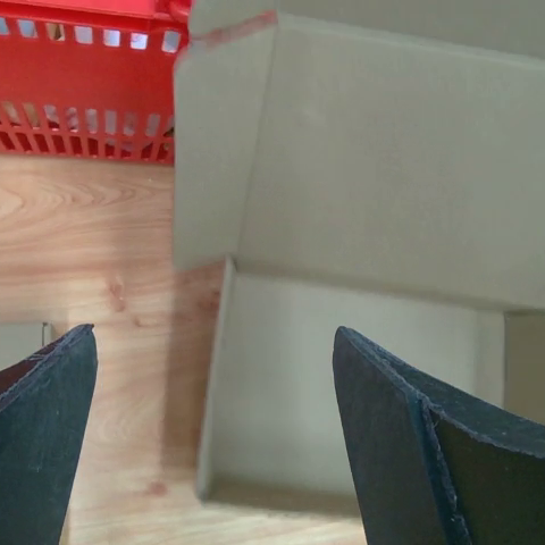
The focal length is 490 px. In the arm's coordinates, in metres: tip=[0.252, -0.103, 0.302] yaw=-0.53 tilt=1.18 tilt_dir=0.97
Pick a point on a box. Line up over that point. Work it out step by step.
Box: at (435, 158)
Going straight down, the gripper lands at: (153, 390)
Error right in the picture ~ 0.145 m
Error up in the picture ~ 0.124 m
Picture right, in the arm's axes = (cos(yaw), sin(yaw)) = (cos(-0.53), sin(-0.53)) = (0.863, -0.506)
Picture up, in the arm's axes = (-sin(yaw), cos(yaw)) = (0.506, 0.863)
Move = error right * picture right + error up * picture up = 0.145 * (0.863, -0.506) + 0.124 * (0.506, 0.863) = (0.188, 0.034) m
New position = tip + move = (0.252, -0.103) + (0.188, 0.034) = (0.440, -0.069) m
Distance to move = sqrt(0.188**2 + 0.034**2) = 0.191 m
Already lined up (within 0.02 m)? 0.191 >= 0.02, so no
